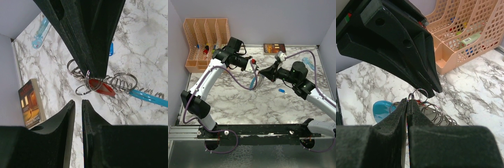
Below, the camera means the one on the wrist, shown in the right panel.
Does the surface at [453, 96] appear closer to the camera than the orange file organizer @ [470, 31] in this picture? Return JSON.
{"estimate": true}
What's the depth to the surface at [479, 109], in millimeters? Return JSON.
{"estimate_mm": 466}
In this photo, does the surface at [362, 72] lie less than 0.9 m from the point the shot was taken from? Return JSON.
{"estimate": true}
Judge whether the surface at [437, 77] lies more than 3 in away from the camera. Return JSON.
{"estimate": true}
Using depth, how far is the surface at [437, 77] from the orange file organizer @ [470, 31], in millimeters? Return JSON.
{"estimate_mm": 517}
